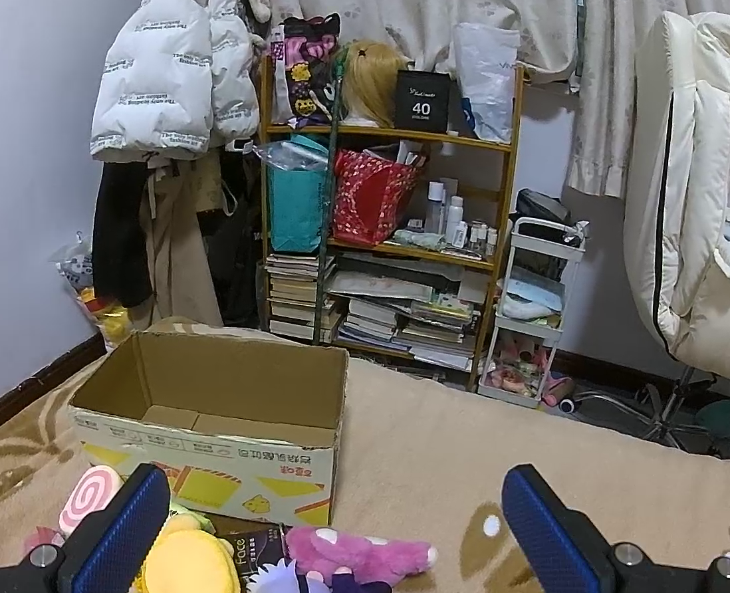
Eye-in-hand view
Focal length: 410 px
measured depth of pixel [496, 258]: 106.1 cm.
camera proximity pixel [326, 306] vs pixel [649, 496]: Pixel [649, 496].
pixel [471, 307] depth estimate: 119.3 cm.
